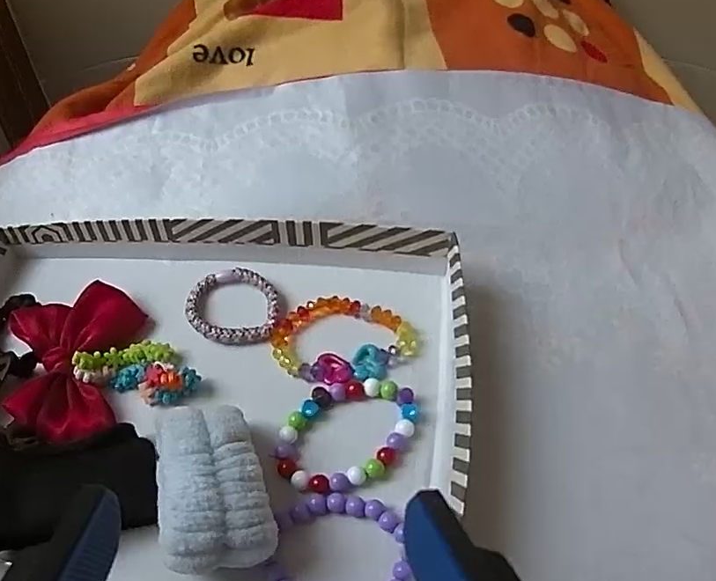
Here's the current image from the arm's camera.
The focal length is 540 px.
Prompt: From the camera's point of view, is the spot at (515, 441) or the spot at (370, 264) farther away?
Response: spot at (370, 264)

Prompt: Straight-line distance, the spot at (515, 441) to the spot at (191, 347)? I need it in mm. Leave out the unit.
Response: 193

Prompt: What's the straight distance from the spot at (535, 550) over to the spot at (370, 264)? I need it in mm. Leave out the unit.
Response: 195

